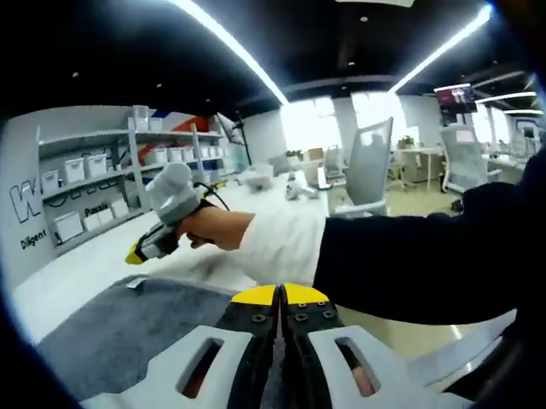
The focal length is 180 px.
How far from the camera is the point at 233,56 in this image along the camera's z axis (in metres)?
2.397

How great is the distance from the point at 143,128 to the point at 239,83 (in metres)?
2.515

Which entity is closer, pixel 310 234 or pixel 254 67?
pixel 310 234

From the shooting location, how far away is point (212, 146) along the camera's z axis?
157.60 inches

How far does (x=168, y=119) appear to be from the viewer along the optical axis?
324.4cm

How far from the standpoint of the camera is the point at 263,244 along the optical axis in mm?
184

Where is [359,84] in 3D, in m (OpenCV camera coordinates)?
(2.511, -3.553, 4.111)

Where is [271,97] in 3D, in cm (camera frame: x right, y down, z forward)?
(-12.0, -319.7, 478.6)

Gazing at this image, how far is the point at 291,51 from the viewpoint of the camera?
2567 mm

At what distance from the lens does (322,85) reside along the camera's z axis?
4.306 metres

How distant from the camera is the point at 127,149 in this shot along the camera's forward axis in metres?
2.218

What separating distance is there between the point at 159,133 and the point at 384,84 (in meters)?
5.826

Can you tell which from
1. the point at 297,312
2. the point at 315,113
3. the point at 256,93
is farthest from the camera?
the point at 315,113

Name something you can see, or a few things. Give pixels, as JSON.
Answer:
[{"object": "white table", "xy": [84, 256]}, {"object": "grey towel", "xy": [128, 327]}]

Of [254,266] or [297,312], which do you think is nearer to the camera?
[297,312]

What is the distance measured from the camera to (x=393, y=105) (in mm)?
4023

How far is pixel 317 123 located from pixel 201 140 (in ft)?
11.270

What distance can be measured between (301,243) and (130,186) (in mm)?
3294
